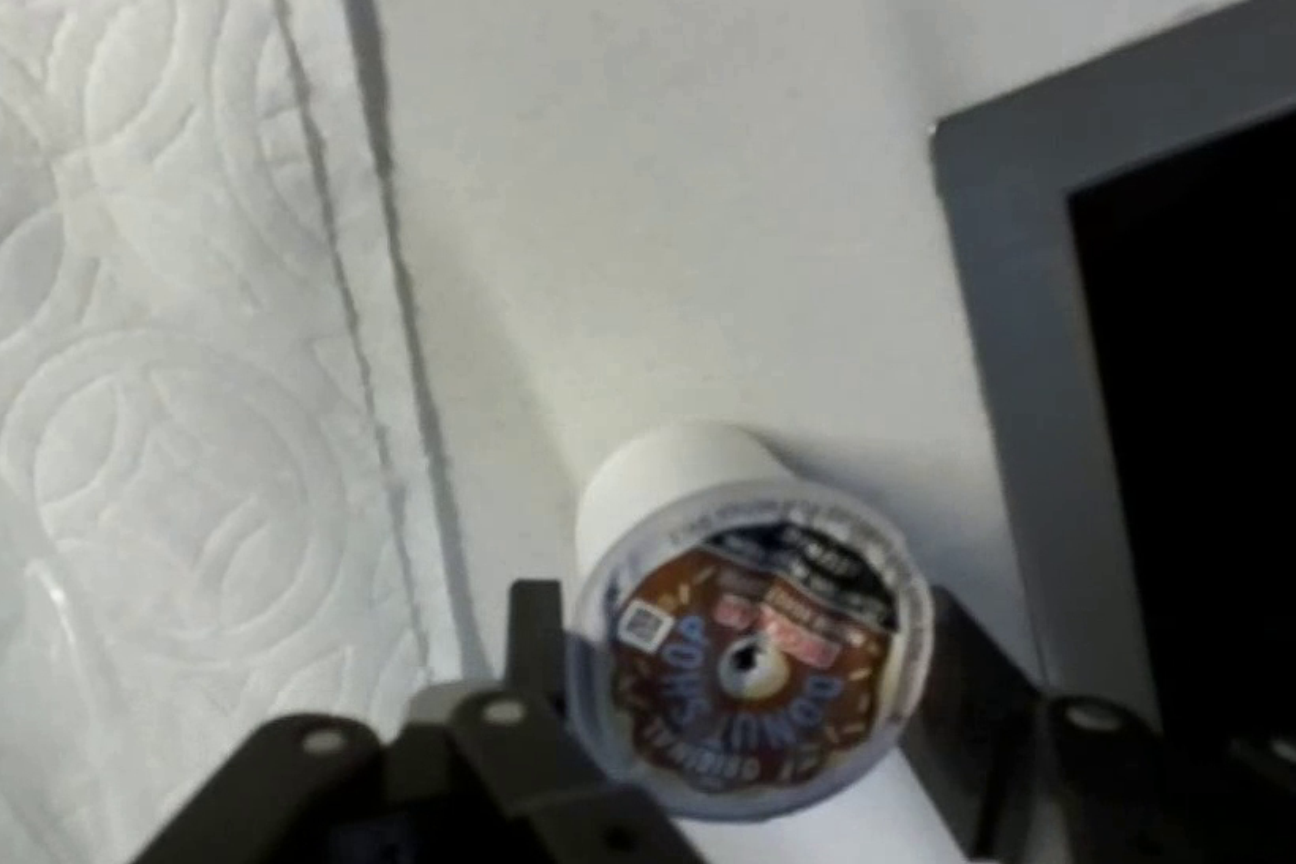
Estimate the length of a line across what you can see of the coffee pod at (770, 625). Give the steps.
Real span ~ 4.7 cm
Endpoints: (571, 612), (932, 636)
Span in pixels = sqrt((932 - 571)**2 + (636 - 612)**2) = 362 px
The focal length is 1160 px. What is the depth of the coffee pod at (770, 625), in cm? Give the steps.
Distance = focal length * real span / span in pixels = 1160 * 4.7 / 362 = 15.1 cm
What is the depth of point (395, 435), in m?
0.188
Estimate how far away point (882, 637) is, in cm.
15.1
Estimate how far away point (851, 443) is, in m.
0.192
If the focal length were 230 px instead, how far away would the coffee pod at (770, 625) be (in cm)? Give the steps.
Distance = focal length * real span / span in pixels = 230 * 4.7 / 362 = 3.0 cm
